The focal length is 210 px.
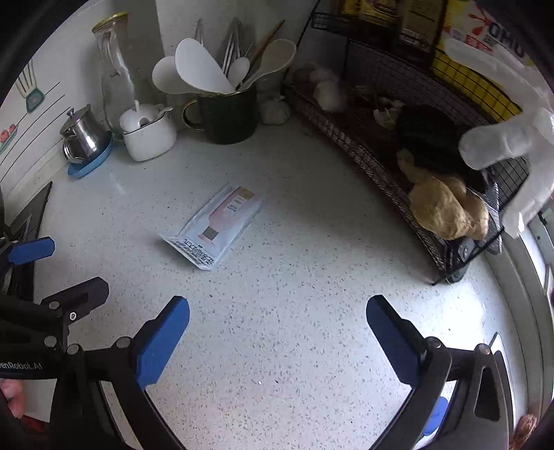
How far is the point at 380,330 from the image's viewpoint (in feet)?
0.285

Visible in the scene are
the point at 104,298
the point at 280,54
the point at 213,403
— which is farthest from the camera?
the point at 280,54

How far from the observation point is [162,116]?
239 millimetres

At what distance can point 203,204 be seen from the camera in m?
0.240

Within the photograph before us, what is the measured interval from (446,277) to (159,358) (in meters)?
0.281

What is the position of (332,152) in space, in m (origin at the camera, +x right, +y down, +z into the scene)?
(0.080, -0.123, 0.292)

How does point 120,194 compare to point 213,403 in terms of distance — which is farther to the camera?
point 120,194

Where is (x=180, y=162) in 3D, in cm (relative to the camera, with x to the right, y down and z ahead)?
(-14.7, -10.7, 27.6)

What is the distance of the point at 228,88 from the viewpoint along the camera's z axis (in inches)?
8.82

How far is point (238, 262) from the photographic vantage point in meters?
0.206

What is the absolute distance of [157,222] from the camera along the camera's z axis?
22.5cm

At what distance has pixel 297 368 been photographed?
158 millimetres

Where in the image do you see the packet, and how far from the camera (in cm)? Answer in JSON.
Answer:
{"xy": [214, 225], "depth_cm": 22.5}

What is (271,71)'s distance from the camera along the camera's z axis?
0.793ft

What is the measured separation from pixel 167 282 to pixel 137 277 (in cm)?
4.1

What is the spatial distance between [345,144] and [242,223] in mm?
178

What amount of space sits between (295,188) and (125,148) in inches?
13.33
